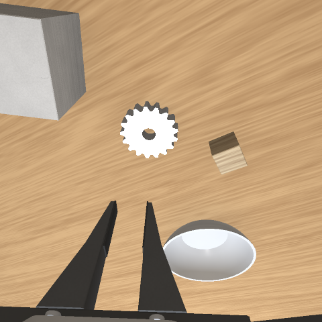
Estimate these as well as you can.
camera-to-spot at (238, 263) distance:
11.9 in.
farthest of the spot at (16, 29) and the bowl seen at (209, 250):
The bowl seen at (209, 250).
Distance (the block seen at (227, 153), the gear seen at (153, 121)):
2.9 in.
the gear seen at (153, 121) z-depth:
7.9 in.
